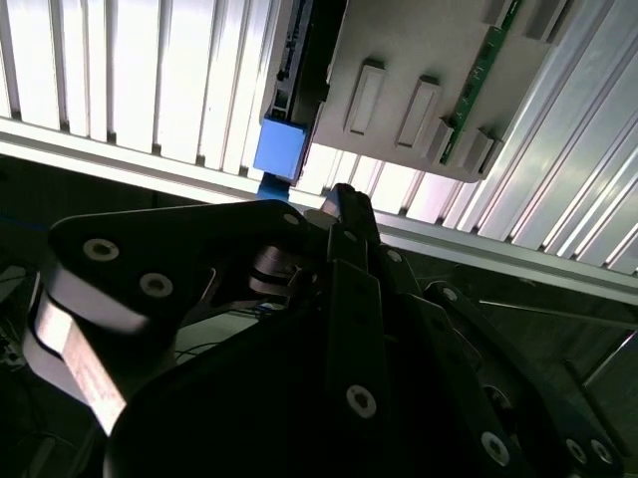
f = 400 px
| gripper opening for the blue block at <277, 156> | 20 millimetres |
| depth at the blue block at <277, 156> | 191 millimetres |
